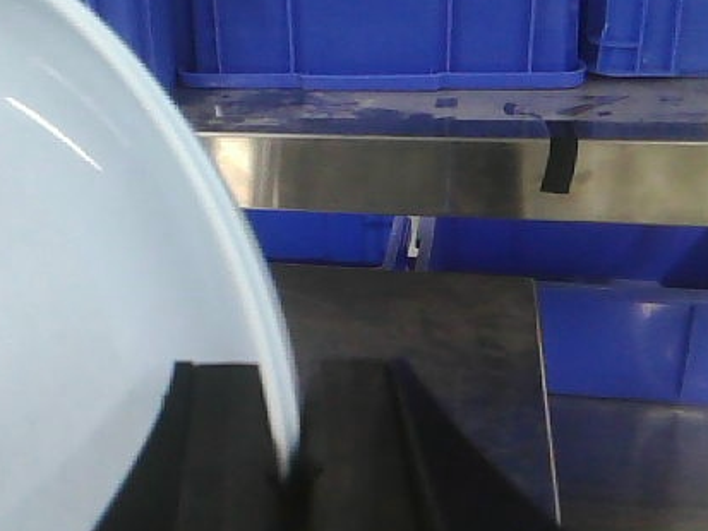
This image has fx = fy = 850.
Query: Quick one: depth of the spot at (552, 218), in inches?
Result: 23.9 in
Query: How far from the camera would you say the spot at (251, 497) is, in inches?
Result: 3.6 in
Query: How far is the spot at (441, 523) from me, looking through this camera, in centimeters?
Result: 8.4 cm
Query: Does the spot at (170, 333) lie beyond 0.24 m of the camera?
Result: no
